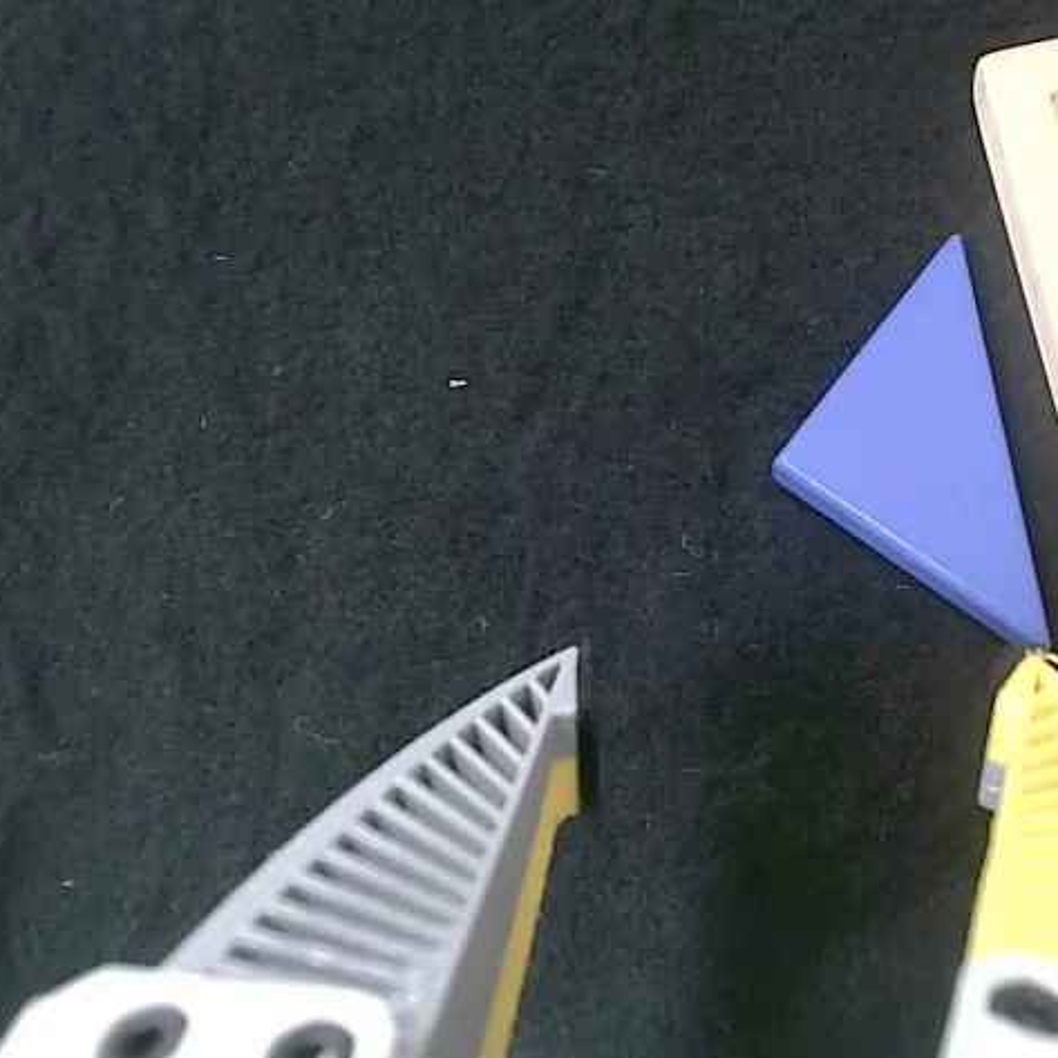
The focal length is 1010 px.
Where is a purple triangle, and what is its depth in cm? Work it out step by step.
Pixel: (927, 459)
Edge pixels: (784, 488), (1004, 439)
Apparent size = sqrt((1004 - 784)**2 + (488 - 439)**2) = 225 px
Real size ~ 3.3 cm
Distance from the camera = focal length * real size / apparent size = 1010 * 3.3 / 225 = 14.8 cm
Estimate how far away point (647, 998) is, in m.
0.14
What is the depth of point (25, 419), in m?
0.18
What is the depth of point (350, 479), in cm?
16.9
